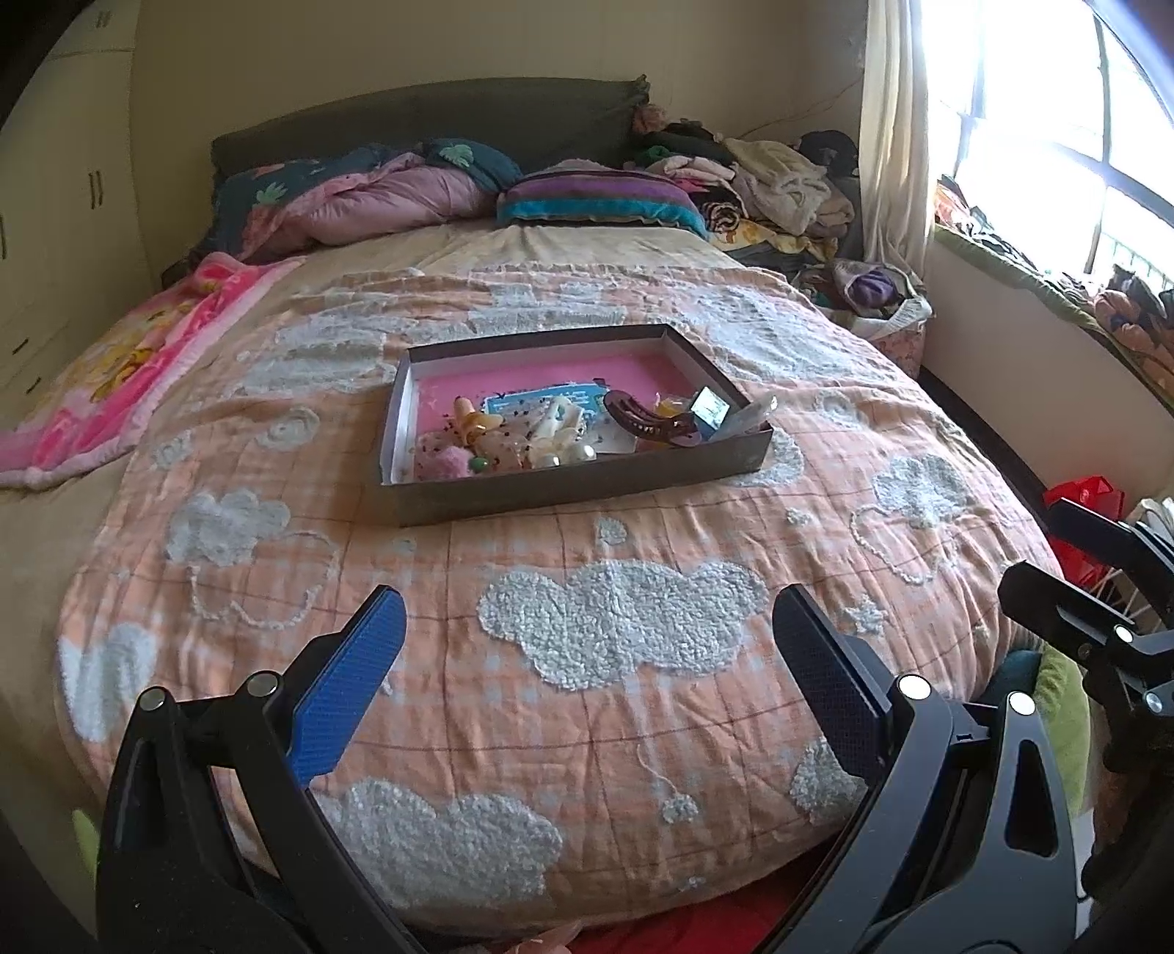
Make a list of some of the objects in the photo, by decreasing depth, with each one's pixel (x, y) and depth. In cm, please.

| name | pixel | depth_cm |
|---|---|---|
| clothes pile | [779, 188] | 143.1 |
| clothes pile | [885, 306] | 128.5 |
| striped pillow | [579, 193] | 112.8 |
| blue card | [588, 397] | 43.5 |
| brown hair clip | [682, 429] | 33.3 |
| pink fluffy ball | [450, 461] | 30.4 |
| shallow gray box | [398, 500] | 29.0 |
| pink blanket | [591, 712] | 21.9 |

